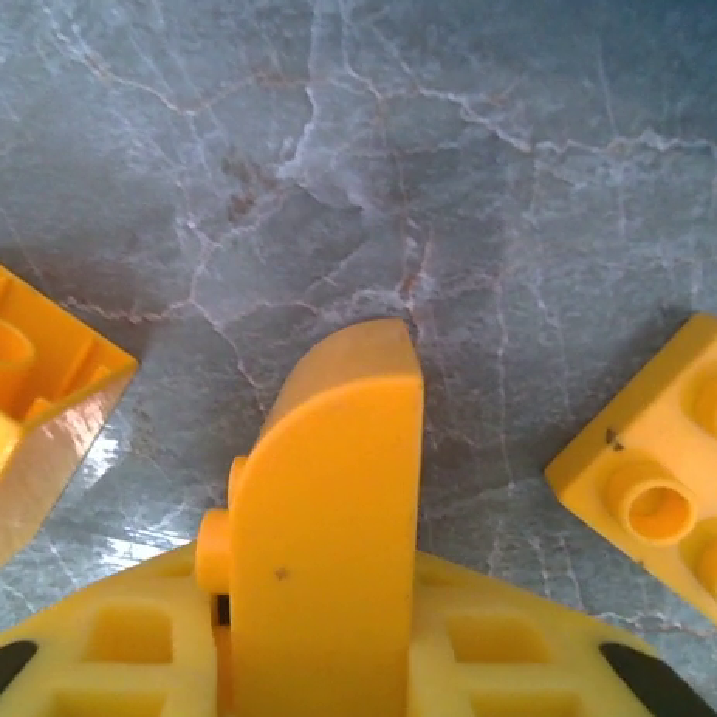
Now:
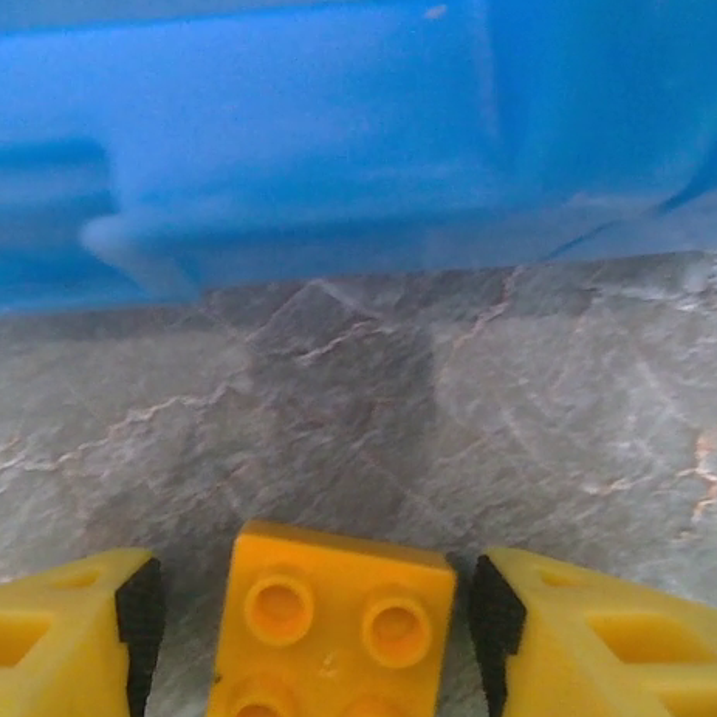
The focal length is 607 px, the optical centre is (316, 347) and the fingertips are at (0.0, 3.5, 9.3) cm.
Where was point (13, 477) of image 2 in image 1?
[476, 137]
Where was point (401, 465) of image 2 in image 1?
out of view
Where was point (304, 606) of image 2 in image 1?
out of view
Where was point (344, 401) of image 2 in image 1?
out of view
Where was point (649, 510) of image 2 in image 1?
out of view
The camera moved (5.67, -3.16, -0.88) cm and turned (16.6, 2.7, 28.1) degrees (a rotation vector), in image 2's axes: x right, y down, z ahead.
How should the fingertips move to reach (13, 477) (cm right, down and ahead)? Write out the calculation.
Same point in image 1: (476, 137)
Lens distortion: small
Corrected for the turn = (476, 137) rotated by (-16.6, -2.7, -28.1) degrees = (369, 276)
Disparity in x = 369 - 13 = 356 px
Pixels from centre = 369 - 316 = 53 px
Depth = (focal length · move right - pixels from centre · move ahead) / disparity = (607 · 5.67 - 53 · (-0.88)) / 356 = (3441.69 - (-46.64)) / 356 = 3488.33 / 356 = 9.8 cm
Right of the camera = (x - centre x) · depth / focal length = (13 - 316) · 9.8 / 607 = -4.9 cm
Down from the camera = (y - centre y) · depth / focal length = (477 - 347) · 9.8 / 607 = 2.1 cm
From the fingertips = (right, down, depth) - fingertips = (-4.9, 2.1, 9.8) - (0.0, 3.5, 9.3) = (-4.9, -1.4, 0.5) cm
Would the fingertips close on that exact spot? maybe
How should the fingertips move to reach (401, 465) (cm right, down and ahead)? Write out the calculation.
Same point in image 1: out of view, so can't triangulate
Depth by eye ≈ 9.4 cm
Right of the camera = (x - centre x) · depth / focal length = (401 - 316) · 9.4 / 607 = 1.3 cm
Down from the camera = (y - centre y) · depth / focal length = (465 - 347) · 9.4 / 607 = 1.8 cm
From the fingertips = (right, down, depth) - fingertips = (1.3, 1.8, 9.4) - (0.0, 3.5, 9.3) = (1.3, -1.7, 0.1) cm
Would the fingertips close on that exact spot? maybe
